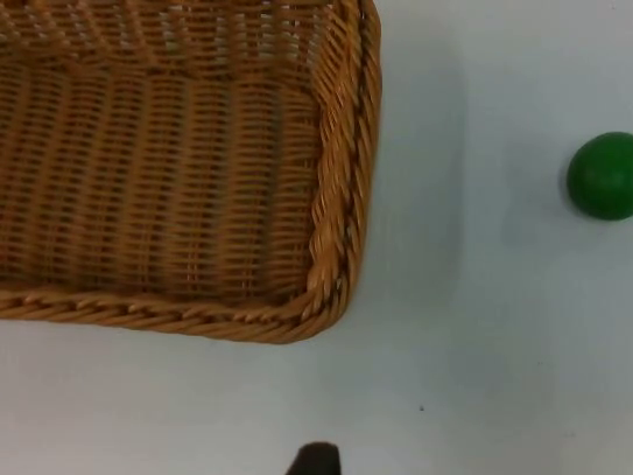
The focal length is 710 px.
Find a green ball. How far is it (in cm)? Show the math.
Location: (613, 176)
Edge pixels: (613, 132), (613, 221)
Apparent span = 221 - 132 = 89 px
Actual span ~ 4.3 cm
Distance from the camera = focal length * actual span / apparent span = 710 * 4.3 / 89 = 34.3 cm
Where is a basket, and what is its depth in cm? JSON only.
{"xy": [338, 250], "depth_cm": 30.8}
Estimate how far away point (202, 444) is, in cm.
35.0
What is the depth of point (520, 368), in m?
0.35
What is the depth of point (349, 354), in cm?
36.0
